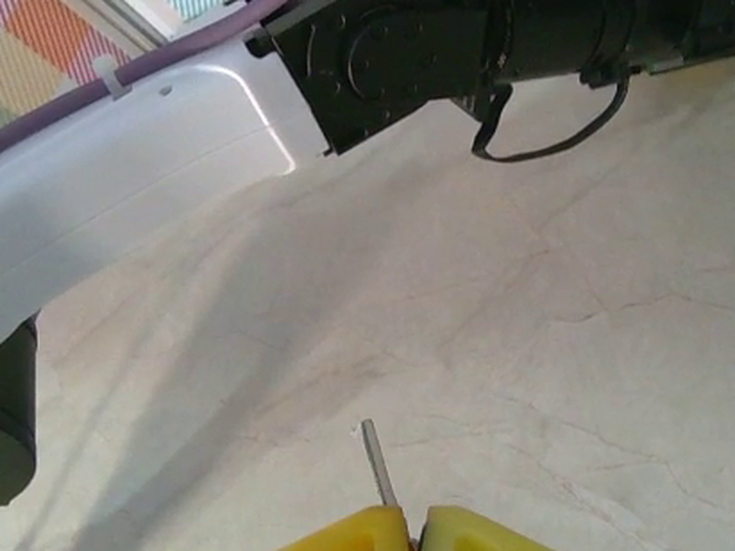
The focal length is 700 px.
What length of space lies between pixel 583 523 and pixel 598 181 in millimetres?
197

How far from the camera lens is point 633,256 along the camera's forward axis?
0.373 metres

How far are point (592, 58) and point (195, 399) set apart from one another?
0.391 m

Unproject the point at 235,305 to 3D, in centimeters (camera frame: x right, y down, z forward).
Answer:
(-10.8, 2.4, 58.0)

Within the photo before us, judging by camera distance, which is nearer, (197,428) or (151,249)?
(197,428)

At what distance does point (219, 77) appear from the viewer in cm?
24.9

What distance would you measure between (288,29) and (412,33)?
0.044 metres

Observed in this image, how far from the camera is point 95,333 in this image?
69.8 cm

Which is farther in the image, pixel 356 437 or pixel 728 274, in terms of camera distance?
pixel 356 437

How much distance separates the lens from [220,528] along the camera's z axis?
46.9 centimetres

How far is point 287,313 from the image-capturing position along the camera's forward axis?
0.533 m

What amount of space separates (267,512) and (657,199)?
0.304 m

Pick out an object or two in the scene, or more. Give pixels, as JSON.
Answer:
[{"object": "key", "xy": [378, 467]}]

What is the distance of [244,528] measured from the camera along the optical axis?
456 mm

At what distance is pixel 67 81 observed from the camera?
3.100 ft

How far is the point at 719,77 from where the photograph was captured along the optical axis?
0.393 meters

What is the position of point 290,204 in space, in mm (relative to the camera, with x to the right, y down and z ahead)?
(-64, -60, 599)

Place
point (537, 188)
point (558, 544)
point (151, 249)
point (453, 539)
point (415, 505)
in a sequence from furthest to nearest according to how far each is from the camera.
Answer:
1. point (151, 249)
2. point (537, 188)
3. point (415, 505)
4. point (558, 544)
5. point (453, 539)
